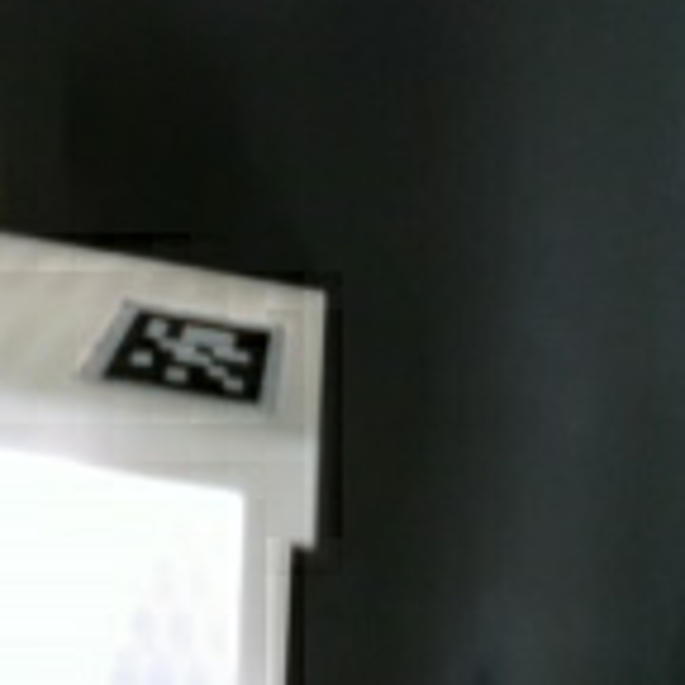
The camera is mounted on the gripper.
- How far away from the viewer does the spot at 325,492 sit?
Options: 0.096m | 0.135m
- 0.135m
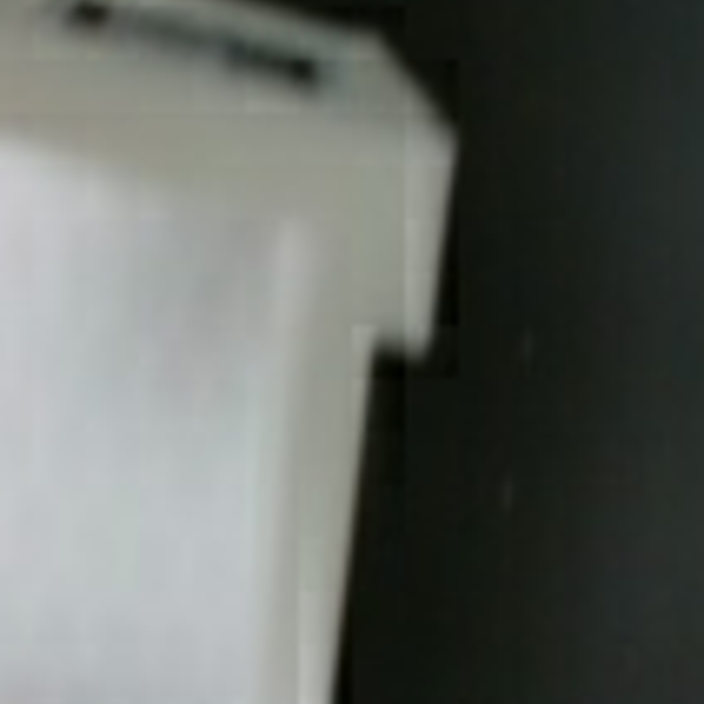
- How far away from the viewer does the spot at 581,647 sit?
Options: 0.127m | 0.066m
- 0.127m
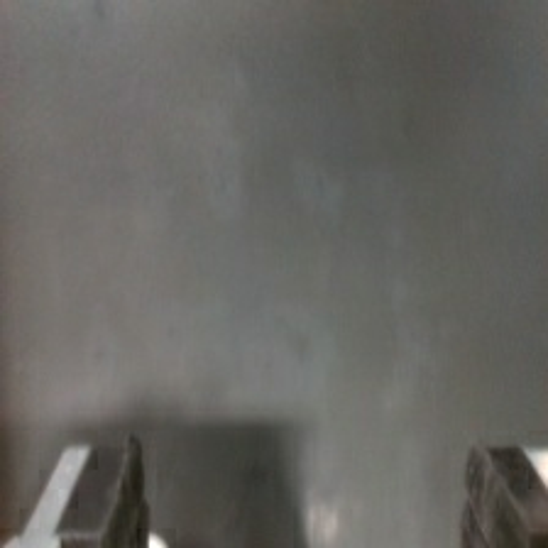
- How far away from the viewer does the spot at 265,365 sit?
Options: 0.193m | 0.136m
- 0.136m
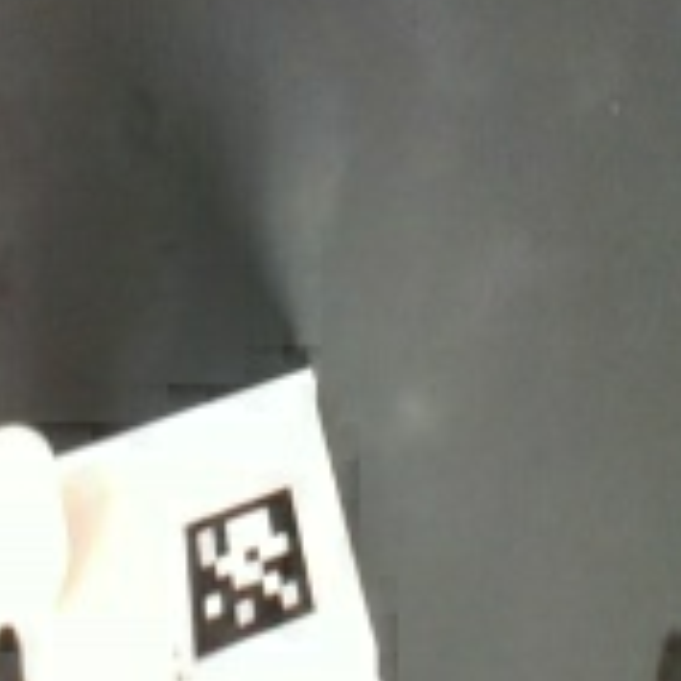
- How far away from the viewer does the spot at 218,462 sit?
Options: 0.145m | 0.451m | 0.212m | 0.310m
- 0.145m
